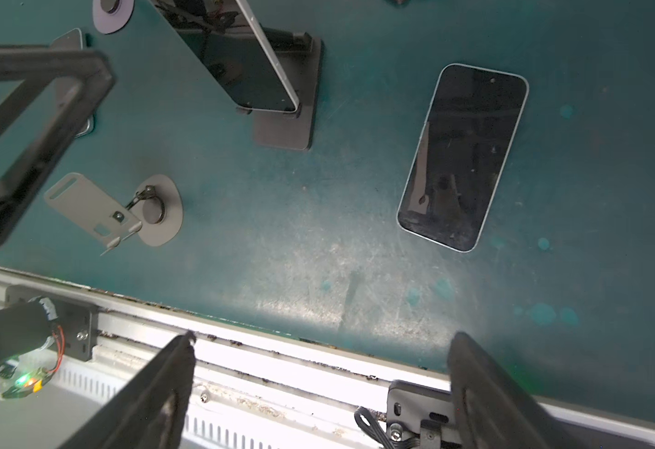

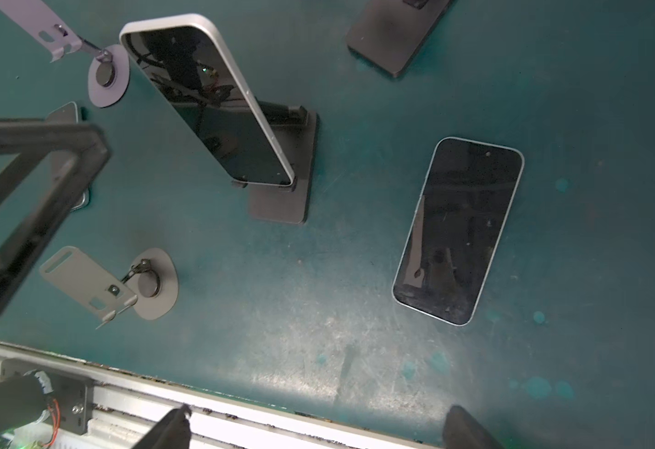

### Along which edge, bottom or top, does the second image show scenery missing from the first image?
Top

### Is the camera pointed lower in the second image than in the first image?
No

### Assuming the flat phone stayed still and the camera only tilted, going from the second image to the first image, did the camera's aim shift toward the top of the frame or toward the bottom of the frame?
Toward the bottom of the frame

